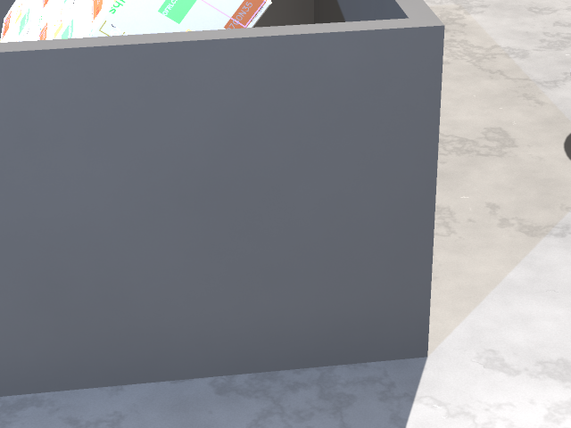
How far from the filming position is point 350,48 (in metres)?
0.447

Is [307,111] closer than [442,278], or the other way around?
[307,111]

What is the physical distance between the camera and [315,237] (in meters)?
0.488

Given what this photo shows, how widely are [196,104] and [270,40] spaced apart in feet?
0.136

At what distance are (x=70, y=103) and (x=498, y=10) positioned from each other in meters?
0.672

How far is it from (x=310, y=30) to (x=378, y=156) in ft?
0.216

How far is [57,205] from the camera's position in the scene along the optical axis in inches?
18.25

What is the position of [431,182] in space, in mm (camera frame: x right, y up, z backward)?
(66, 14, -482)

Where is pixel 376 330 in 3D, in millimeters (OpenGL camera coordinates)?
(44, -56, -516)

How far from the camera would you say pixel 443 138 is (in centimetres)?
76.1

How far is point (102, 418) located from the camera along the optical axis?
490mm

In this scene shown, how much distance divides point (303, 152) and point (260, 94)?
0.112 feet

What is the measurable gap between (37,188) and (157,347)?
98 millimetres

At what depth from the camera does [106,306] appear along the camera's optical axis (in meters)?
0.490

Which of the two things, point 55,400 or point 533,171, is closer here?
point 55,400

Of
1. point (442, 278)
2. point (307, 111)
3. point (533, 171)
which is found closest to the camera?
point (307, 111)

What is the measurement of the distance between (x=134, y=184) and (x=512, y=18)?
2.077 feet

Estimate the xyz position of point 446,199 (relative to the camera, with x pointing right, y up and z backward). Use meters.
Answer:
(0.103, 0.009, -0.678)

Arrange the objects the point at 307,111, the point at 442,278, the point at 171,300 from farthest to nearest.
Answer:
the point at 442,278 → the point at 171,300 → the point at 307,111

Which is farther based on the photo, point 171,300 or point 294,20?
point 294,20

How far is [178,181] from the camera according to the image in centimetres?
46.6

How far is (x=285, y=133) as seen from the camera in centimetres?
46.1

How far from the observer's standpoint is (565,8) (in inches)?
40.49
